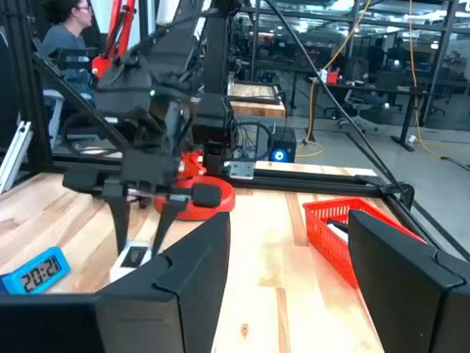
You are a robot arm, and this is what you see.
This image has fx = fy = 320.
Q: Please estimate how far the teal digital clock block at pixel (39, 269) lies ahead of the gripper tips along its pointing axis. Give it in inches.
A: 7.7 inches along the approach axis.
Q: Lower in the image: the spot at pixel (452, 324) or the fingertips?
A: The spot at pixel (452, 324) is lower in the image.
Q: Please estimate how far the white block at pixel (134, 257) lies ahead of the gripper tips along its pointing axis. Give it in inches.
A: 8.9 inches along the approach axis.
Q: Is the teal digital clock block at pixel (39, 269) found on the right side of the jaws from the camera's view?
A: No.
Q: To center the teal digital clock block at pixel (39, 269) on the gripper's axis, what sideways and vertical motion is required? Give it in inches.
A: It's 10.3 inches left and 6.5 inches down.
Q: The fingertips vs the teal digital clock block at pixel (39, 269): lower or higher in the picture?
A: The fingertips are higher in the picture.
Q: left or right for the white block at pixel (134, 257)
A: The white block at pixel (134, 257)? left.
